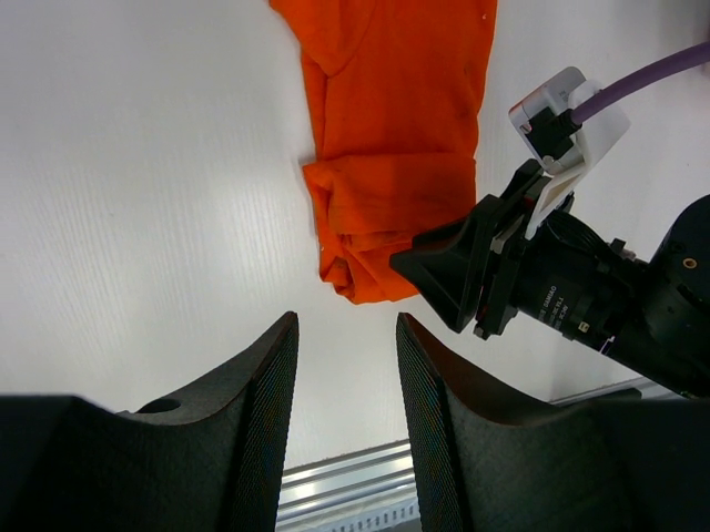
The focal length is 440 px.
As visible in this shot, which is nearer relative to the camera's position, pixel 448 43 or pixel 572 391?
pixel 448 43

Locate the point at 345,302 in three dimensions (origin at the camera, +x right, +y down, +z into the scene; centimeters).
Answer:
(-1.0, 3.2, 41.1)

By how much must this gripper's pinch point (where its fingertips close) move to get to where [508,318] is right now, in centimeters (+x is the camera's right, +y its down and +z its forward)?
(10.0, 1.4, 12.7)

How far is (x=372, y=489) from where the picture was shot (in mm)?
511

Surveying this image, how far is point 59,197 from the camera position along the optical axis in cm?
31.6

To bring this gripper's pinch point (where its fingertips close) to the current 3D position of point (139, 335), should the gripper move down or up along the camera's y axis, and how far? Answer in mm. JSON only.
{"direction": "down", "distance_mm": 39}

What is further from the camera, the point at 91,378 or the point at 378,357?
the point at 378,357

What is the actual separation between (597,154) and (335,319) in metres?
0.271

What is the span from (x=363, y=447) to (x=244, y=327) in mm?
204

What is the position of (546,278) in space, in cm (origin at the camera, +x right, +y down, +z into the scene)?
(10.6, 0.6, 24.1)

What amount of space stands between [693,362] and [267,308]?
1.000ft

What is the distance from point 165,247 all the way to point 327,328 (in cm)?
16.1

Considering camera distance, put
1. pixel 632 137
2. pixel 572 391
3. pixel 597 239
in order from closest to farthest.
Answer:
pixel 597 239, pixel 632 137, pixel 572 391

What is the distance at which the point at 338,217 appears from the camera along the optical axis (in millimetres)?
336

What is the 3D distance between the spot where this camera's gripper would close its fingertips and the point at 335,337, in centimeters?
27.8

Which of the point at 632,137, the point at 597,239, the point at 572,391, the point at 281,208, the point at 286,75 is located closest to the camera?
the point at 597,239

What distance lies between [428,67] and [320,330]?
0.247 m

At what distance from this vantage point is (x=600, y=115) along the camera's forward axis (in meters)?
0.201

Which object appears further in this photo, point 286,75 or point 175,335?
point 175,335

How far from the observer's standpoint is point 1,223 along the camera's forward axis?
31.2cm

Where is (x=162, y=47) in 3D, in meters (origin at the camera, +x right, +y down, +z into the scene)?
(-0.134, -0.154, 0.299)

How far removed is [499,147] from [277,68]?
20.6cm

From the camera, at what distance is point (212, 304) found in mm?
377

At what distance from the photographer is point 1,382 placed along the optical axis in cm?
35.4

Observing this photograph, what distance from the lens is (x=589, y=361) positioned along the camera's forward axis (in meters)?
0.534

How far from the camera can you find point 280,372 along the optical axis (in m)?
0.103

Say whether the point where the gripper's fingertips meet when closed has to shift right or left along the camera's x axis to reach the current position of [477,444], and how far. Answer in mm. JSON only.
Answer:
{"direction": "right", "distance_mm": 19}
